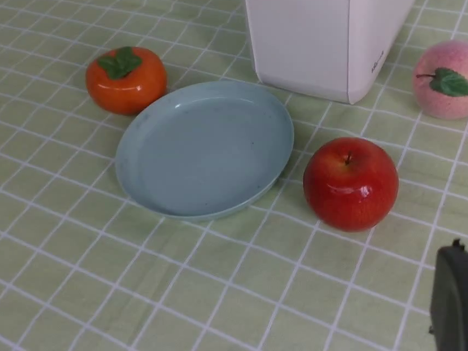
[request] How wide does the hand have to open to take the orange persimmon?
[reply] 8.8 cm
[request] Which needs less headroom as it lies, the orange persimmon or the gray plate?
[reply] The gray plate
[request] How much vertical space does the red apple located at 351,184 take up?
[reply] 7.4 cm
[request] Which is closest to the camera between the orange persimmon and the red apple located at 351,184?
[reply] The red apple
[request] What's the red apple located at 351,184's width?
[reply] 7.8 cm
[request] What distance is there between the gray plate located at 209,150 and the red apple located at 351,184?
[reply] 19.0 cm
